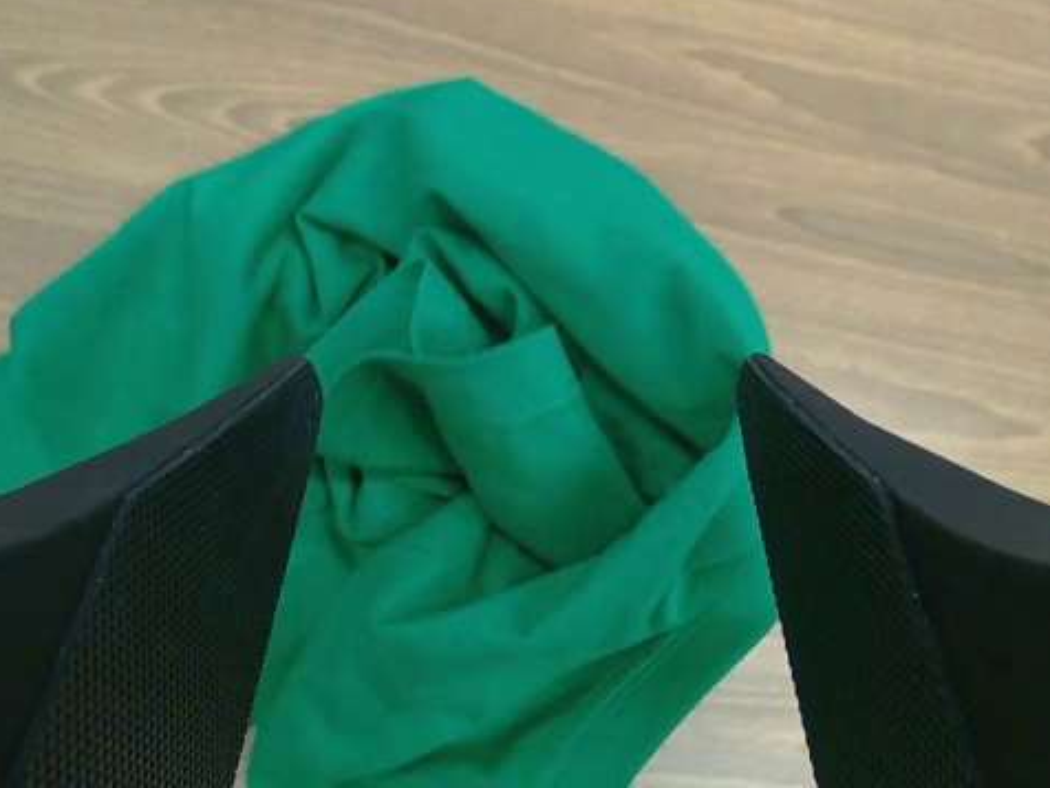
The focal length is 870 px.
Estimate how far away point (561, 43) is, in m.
0.391
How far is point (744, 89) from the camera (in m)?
0.407
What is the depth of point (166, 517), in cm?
9.2
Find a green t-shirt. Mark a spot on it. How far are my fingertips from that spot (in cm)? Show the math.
Where the fingertips would meet: pixel (526, 365), depth: about 14.9 cm
Green t-shirt: pixel (486, 279), depth: about 27.0 cm
Forward = object depth - fingertip depth = 27.0 - 14.9 = 12.1 cm
Right of the fingertips: about -1.7 cm
Down from the fingertips: about -1.4 cm
Total distance = sqrt(forward^2 + right^2 + down^2) = sqrt(12.1^2 + (-1.7)^2 + (-1.4)^2) = 12.3 cm
